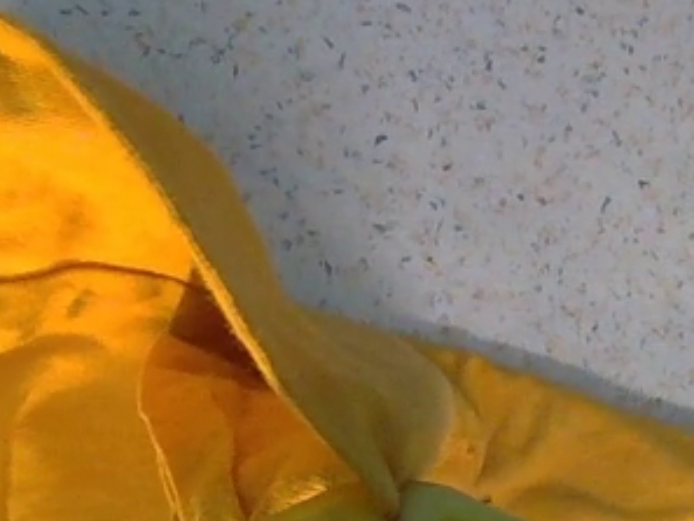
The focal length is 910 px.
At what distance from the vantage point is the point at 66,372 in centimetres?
21.6

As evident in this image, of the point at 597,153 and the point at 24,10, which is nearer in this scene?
the point at 24,10

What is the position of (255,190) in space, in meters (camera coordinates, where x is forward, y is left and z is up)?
(0.245, 0.024, 0.019)

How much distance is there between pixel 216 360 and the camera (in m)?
0.216

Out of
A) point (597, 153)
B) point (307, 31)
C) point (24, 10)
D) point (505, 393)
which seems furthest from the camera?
point (597, 153)

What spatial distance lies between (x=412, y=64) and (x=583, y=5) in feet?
0.232

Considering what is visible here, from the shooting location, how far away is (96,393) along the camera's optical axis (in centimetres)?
21.9

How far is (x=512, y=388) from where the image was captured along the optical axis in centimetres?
27.3

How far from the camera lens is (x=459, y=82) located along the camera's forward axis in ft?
0.896

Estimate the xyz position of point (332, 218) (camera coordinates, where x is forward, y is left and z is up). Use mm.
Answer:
(255, 4, 12)

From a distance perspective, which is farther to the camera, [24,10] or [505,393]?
[505,393]

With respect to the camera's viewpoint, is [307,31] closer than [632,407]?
Yes

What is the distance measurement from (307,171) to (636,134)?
0.123 meters

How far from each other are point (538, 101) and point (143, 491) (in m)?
0.165

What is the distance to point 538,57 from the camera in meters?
0.287

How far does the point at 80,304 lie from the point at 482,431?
120mm

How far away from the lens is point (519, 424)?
27.2cm

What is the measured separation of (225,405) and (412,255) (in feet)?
0.264

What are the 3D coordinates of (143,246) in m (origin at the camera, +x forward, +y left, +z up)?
(0.207, 0.046, 0.003)

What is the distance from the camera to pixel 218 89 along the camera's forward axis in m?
0.240

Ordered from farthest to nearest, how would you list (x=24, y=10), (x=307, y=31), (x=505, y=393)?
(x=505, y=393)
(x=307, y=31)
(x=24, y=10)

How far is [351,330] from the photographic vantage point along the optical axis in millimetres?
242

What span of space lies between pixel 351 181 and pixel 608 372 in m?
0.111
